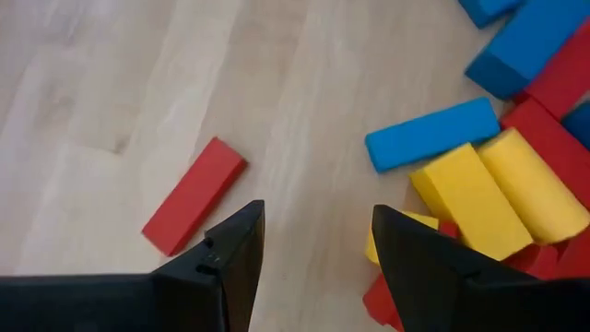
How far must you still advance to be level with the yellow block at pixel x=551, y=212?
4.0 centimetres.

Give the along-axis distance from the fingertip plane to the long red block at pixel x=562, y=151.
6.6 centimetres.

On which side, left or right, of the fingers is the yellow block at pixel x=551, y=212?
Right.

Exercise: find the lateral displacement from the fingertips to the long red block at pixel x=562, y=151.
14.1 centimetres right.

